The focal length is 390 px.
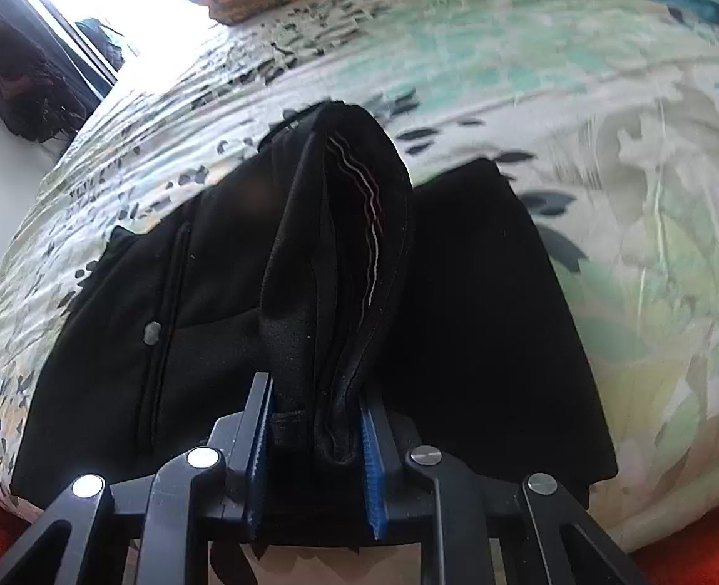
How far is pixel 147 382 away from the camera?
0.538 ft

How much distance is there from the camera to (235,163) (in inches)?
14.91

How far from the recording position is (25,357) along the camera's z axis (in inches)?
12.69

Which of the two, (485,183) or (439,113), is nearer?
(485,183)

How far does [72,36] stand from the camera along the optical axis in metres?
1.793

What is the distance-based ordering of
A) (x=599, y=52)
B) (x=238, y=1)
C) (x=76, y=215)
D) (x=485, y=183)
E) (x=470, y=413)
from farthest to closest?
(x=238, y=1)
(x=76, y=215)
(x=599, y=52)
(x=485, y=183)
(x=470, y=413)

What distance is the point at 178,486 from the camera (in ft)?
0.209

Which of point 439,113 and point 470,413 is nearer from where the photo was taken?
point 470,413

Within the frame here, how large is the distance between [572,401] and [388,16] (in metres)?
0.624

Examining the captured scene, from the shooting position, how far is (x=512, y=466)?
0.428 ft

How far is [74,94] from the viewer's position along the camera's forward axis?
5.999 ft

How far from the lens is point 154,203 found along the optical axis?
395mm

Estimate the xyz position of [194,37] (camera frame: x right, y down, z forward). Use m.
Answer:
(-0.550, -0.903, 1.046)

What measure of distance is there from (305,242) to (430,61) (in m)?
0.350

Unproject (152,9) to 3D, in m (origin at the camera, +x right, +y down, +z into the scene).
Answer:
(-1.639, -2.385, 2.217)

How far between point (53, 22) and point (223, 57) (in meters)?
2.550

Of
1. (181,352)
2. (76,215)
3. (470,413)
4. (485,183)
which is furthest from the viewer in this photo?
(76,215)

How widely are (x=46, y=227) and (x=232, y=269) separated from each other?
0.699 metres

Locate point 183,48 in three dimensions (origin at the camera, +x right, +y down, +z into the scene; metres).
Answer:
(-0.560, -0.817, 0.997)

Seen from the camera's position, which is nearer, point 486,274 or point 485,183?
point 486,274

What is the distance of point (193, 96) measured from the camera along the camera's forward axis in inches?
23.36

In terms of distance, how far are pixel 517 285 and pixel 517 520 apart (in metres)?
0.113
